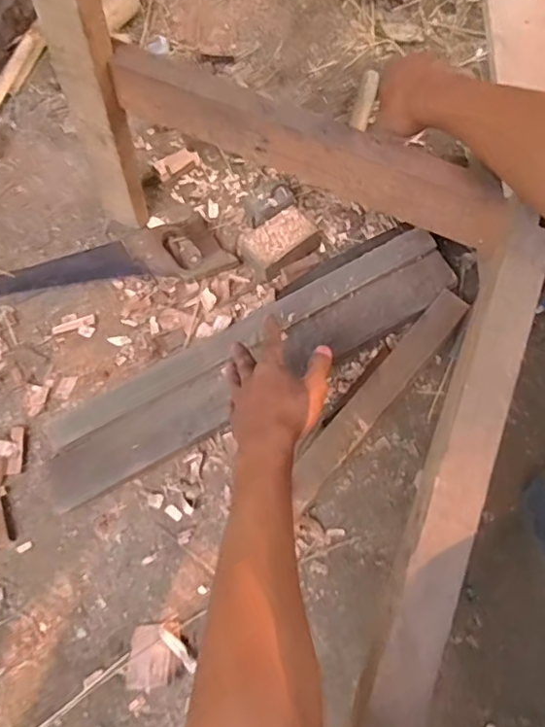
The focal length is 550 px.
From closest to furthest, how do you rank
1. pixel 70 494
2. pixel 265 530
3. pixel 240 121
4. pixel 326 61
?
pixel 265 530 < pixel 240 121 < pixel 70 494 < pixel 326 61

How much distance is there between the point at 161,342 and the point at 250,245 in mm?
174

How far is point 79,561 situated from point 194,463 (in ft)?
0.560

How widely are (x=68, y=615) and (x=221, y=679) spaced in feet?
1.460

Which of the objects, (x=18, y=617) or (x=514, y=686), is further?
(x=18, y=617)

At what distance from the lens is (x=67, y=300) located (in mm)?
783

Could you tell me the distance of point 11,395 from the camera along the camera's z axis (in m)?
0.751

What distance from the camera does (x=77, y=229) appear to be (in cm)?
81.8

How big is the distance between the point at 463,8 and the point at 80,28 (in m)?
0.701

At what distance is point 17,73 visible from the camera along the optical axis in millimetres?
892

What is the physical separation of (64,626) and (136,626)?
8.4 centimetres

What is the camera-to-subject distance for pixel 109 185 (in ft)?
2.442

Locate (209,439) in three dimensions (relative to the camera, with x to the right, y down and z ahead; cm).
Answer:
(-7.7, 9.4, 71.8)

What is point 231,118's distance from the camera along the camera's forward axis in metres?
0.584

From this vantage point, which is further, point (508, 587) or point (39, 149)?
point (39, 149)

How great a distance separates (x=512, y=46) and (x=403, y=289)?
11.79 inches

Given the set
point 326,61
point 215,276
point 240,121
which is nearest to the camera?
point 240,121

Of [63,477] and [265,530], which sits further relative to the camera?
[63,477]

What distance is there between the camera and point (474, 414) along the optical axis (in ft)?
1.310

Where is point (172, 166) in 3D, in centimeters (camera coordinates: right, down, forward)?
(-14.6, -29.3, 82.3)

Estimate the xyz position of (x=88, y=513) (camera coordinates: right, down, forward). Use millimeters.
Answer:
(-216, 177, 702)

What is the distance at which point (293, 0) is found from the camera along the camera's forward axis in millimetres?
925

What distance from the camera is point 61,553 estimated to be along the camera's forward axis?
2.291ft
